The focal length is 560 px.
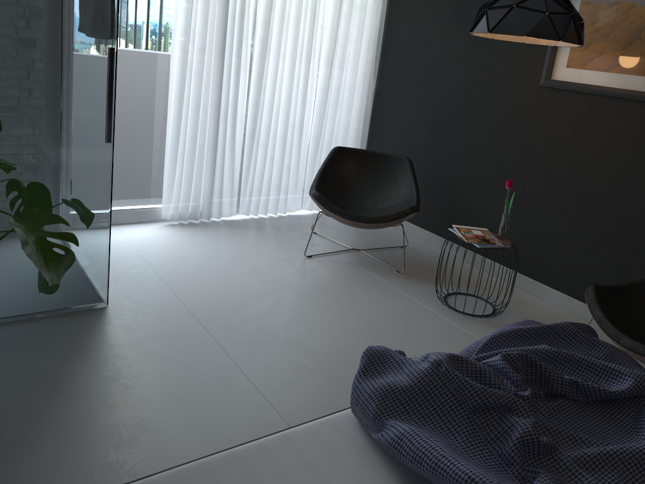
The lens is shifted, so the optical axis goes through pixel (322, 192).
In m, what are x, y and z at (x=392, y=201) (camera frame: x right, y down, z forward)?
(0.51, 0.07, 4.07)

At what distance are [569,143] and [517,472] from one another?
2.62 m

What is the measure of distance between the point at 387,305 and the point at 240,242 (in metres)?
1.21

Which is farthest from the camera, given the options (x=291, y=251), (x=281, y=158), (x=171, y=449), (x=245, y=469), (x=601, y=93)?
(x=281, y=158)

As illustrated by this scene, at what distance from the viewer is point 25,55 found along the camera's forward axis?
7.56 feet

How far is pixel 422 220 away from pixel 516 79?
1335 mm

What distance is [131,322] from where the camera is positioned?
268 centimetres

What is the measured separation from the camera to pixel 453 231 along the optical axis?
10.8 ft

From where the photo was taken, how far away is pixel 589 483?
1.23m

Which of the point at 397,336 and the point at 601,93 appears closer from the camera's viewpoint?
the point at 397,336

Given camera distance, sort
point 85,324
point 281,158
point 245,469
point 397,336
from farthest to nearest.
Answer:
point 281,158 > point 397,336 > point 85,324 > point 245,469

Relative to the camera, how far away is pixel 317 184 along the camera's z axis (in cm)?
397

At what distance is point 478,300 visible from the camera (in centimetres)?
348

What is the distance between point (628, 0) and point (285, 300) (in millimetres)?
2540

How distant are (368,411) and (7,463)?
1.21 m

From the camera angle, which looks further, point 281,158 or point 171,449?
point 281,158

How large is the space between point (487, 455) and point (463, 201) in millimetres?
2977

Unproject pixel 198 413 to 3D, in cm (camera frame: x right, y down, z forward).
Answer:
(-47, 84, 211)

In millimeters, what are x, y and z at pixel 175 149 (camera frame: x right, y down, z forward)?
(-1046, -303, 3958)

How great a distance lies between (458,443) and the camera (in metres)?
1.29

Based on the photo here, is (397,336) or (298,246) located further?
(298,246)

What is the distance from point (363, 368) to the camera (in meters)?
1.50

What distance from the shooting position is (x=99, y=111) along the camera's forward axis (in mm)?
2530
